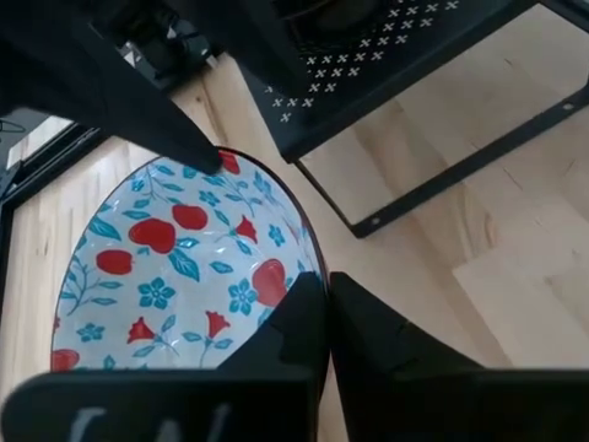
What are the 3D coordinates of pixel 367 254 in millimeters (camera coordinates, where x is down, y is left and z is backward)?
(28, -60, -330)

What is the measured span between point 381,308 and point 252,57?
93mm

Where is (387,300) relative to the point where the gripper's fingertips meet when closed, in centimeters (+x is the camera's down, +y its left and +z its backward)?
(4.1, -6.2, -19.6)

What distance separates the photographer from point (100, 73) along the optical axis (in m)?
0.10

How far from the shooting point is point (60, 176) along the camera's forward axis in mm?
625

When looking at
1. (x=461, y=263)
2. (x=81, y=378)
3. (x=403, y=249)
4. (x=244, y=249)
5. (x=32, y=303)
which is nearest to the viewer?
(x=81, y=378)

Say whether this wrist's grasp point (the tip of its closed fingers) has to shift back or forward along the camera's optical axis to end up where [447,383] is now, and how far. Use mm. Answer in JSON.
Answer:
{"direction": "back", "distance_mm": 67}

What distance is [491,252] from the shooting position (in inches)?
11.30

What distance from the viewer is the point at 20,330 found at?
49.9 centimetres

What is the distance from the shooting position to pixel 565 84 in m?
0.32

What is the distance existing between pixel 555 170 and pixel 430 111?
117 millimetres

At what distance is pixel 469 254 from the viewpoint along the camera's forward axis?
29.4 centimetres

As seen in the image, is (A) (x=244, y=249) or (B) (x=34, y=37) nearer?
(B) (x=34, y=37)

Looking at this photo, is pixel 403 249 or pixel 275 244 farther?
pixel 403 249

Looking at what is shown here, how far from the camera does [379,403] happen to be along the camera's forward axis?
64mm

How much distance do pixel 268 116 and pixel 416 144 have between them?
0.16 m

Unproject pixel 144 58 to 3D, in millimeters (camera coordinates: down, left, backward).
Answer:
(-237, 220, -578)

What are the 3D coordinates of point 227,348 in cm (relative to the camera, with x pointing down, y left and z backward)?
(4.6, 2.4, -14.4)

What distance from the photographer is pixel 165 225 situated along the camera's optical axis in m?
0.15

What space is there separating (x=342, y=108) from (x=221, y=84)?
0.35 meters

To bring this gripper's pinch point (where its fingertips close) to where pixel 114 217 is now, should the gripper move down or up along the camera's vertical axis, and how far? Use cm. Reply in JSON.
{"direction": "up", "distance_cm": 2.1}

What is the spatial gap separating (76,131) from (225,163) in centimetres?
61.2

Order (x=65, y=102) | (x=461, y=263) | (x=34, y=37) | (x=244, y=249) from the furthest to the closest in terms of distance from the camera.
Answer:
1. (x=461, y=263)
2. (x=244, y=249)
3. (x=65, y=102)
4. (x=34, y=37)

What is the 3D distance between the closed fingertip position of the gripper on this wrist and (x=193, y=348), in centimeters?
6.7

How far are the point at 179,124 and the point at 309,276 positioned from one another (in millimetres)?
56

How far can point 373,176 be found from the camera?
1.183ft

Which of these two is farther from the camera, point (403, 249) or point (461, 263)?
point (403, 249)
